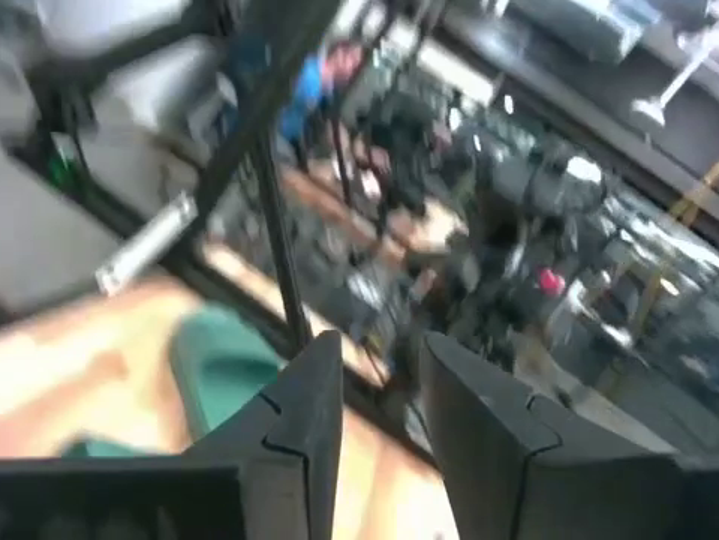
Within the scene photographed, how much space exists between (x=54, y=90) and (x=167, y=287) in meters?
0.294

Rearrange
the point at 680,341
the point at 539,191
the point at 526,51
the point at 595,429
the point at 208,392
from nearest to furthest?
the point at 595,429
the point at 539,191
the point at 208,392
the point at 526,51
the point at 680,341

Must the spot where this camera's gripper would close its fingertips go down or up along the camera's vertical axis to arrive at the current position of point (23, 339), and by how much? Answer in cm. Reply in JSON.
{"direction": "down", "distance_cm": 4.4}

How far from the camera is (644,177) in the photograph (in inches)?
137.54

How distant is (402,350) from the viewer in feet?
2.110

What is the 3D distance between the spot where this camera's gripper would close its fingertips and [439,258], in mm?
313

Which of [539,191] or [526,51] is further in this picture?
[526,51]

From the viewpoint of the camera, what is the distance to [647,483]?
0.135 feet

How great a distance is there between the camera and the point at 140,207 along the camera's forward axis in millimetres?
708

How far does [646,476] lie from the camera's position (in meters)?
0.041

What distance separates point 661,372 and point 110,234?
4.525 metres

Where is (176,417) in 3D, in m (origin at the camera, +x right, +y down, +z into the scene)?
(-0.174, 0.139, 0.457)

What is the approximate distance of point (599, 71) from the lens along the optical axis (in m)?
3.315

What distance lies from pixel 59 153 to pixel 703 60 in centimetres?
352.6

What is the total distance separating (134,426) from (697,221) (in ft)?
13.885

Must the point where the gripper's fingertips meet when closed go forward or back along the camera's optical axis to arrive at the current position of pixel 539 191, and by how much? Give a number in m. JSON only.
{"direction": "forward", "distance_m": 0.298}

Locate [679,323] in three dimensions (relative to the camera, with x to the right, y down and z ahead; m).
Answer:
(2.537, 0.422, 3.914)

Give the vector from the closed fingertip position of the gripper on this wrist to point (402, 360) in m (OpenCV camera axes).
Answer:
(0.048, 0.102, 0.541)

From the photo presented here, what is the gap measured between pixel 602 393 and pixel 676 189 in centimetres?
185.1

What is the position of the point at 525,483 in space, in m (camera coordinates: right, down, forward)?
(0.021, 0.027, 0.061)

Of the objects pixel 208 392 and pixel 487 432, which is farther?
pixel 208 392

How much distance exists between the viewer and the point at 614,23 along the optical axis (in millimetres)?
3071

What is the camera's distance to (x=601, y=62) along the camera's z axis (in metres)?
3.263

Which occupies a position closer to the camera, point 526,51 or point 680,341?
point 526,51

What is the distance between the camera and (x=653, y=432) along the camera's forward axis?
13.859 ft

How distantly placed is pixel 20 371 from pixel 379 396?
42.7 cm

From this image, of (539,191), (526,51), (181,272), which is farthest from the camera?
(526,51)
